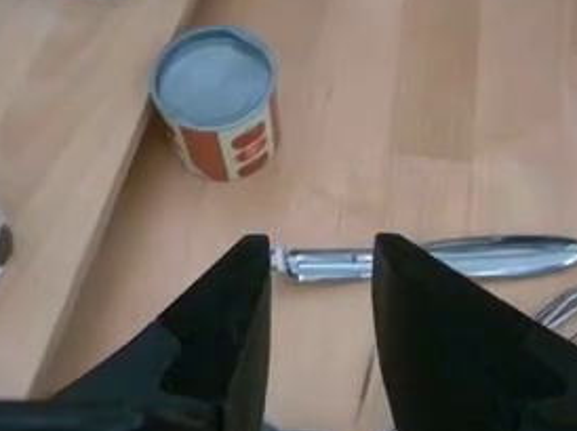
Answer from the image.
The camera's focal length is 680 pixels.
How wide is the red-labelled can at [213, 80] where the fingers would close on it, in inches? Around 2.3 inches
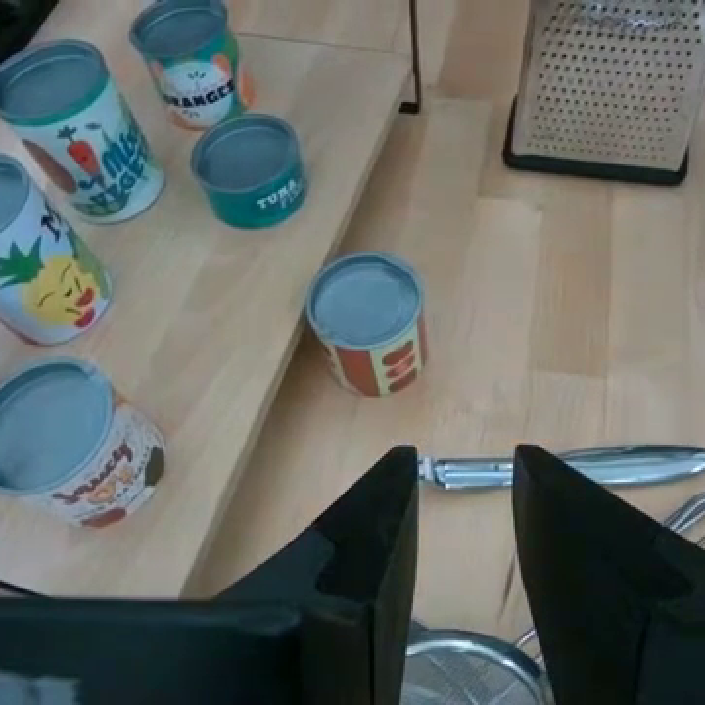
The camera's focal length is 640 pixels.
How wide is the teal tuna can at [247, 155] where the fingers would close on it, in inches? Around 2.3 inches
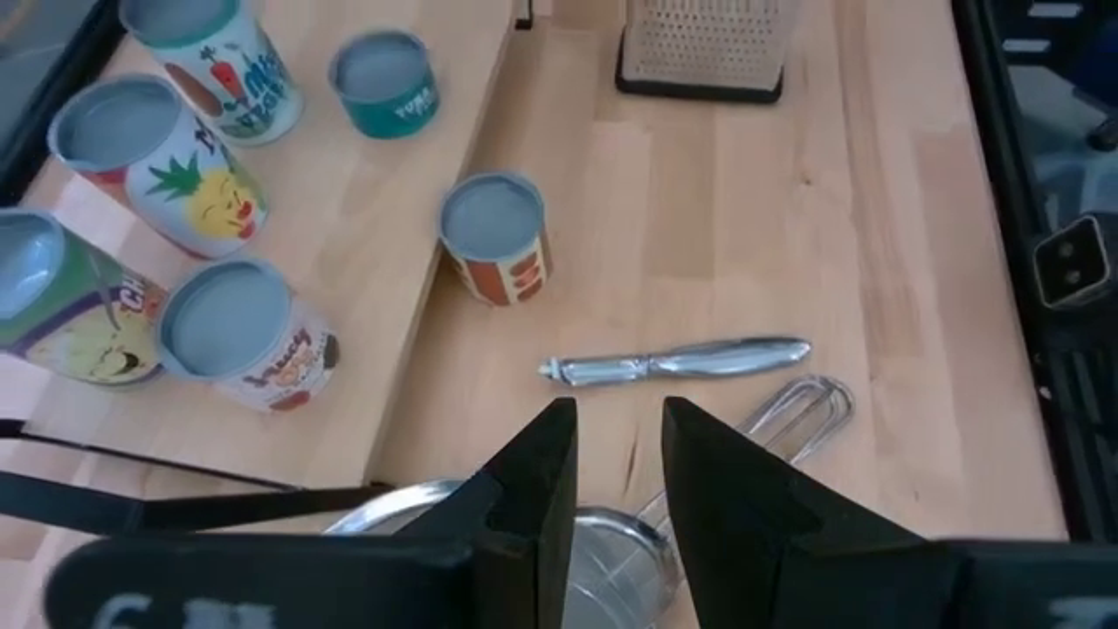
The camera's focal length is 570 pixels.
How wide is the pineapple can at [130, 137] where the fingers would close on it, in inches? Around 2.2 inches
